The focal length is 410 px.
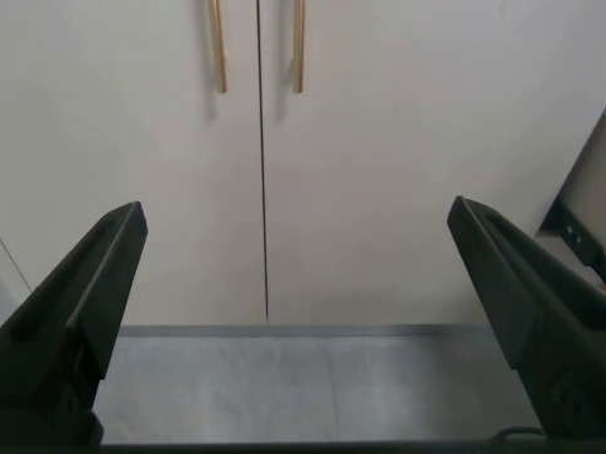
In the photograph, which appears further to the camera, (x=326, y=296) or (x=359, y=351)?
(x=359, y=351)

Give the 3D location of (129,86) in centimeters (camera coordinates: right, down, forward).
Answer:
(-19.0, -15.4, 43.4)

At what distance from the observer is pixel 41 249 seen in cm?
59.0

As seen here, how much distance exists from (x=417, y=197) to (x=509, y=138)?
0.430 ft

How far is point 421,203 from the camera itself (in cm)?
58.9

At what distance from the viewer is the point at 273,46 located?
0.421m

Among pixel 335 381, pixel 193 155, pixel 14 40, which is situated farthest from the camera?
pixel 335 381

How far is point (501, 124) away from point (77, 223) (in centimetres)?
57.5

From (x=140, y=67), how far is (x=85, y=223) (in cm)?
25.9

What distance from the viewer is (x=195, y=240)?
0.604m

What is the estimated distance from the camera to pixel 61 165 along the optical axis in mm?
494

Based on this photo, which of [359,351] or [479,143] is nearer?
[479,143]

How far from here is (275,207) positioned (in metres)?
0.574

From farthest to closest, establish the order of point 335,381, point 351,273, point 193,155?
point 335,381, point 351,273, point 193,155

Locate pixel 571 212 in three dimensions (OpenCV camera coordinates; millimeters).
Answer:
(371, -20, 596)

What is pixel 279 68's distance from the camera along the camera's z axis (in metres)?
0.438

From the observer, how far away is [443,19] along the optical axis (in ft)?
1.373

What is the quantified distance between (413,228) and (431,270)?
4.28 inches

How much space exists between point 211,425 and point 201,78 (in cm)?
62.0

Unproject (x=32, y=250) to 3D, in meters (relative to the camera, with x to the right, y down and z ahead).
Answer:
(-0.414, 0.035, 0.590)

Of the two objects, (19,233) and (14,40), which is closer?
(14,40)

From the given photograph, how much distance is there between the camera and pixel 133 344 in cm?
85.8

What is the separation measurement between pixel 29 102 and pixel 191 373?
23.29 inches
